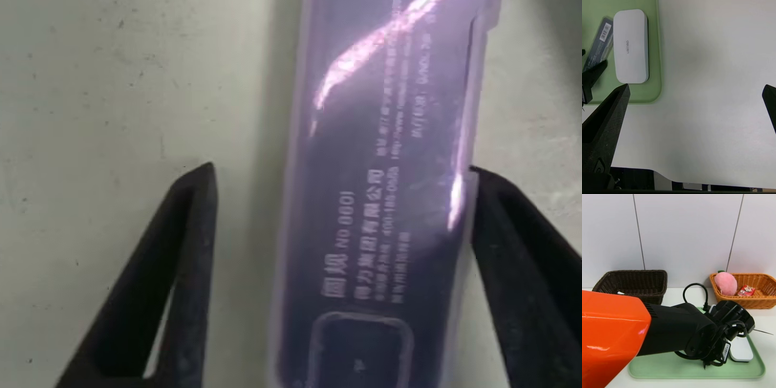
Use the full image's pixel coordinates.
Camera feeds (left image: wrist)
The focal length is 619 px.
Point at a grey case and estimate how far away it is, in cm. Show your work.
Position in the image: (384, 147)
Endpoints: (291, 128), (474, 146)
Apparent span = sqrt((474 - 291)^2 + (146 - 128)^2) = 184 px
Physical span: about 3.4 cm
Depth = focal length * physical span / apparent span = 619 * 3.4 / 184 = 11.4 cm
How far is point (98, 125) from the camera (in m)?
0.13
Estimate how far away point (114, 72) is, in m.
0.13
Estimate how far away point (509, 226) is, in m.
0.11
